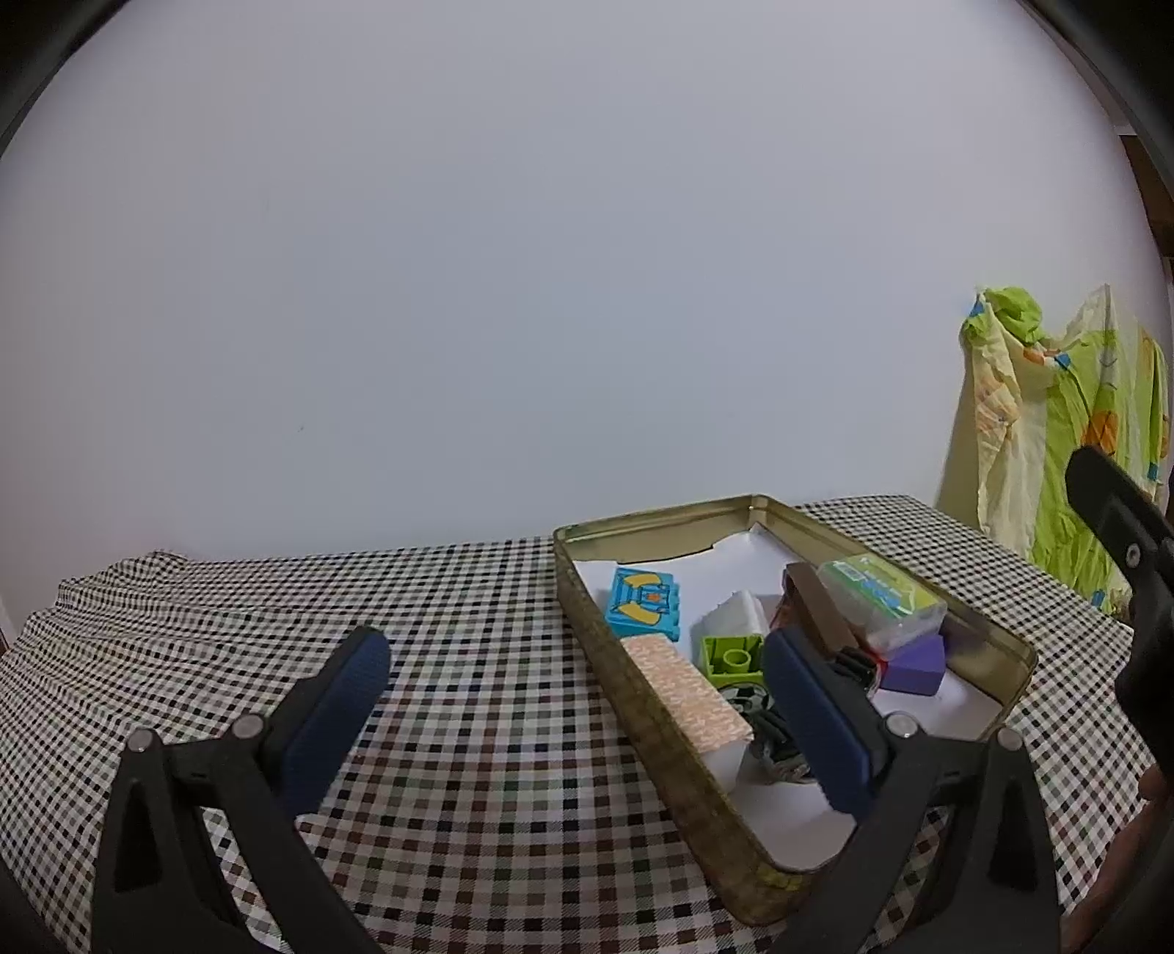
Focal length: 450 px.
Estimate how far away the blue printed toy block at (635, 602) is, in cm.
26.2
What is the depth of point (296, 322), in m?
0.35
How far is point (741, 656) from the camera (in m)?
0.18
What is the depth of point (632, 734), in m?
0.19
